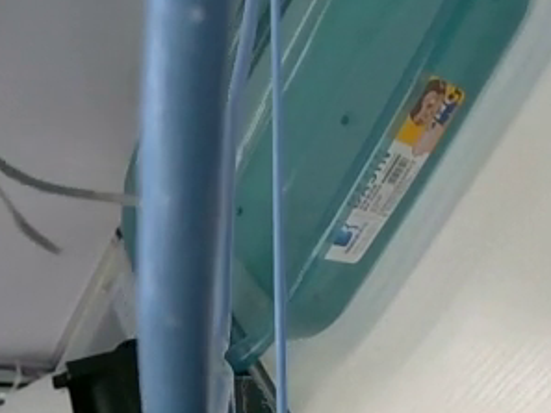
Q: Distance between point <358, 154> and point <101, 310> please
Options: 0.473 metres | 0.235 metres | 0.117 metres
A: 0.473 metres
Q: I'd like the distance from the camera to point <0, 143>.
Options: 5.054 metres | 0.670 metres | 1.313 metres | 2.577 metres
A: 0.670 metres
Q: Which one is farther, camera-wise: point <13, 325> or point <26, 406>?
Options: point <13, 325> | point <26, 406>
A: point <13, 325>
Q: does the camera sit more than 1 metre from point <101, 310>
Options: No | Yes
A: No
Q: distance from camera to point <394, 395>?
Options: 1.003 metres | 0.460 metres
A: 0.460 metres
Q: How far is it from point <0, 143> over to point <429, 36>?
Options: 0.089 metres | 0.256 metres | 0.150 metres | 0.434 metres
A: 0.434 metres
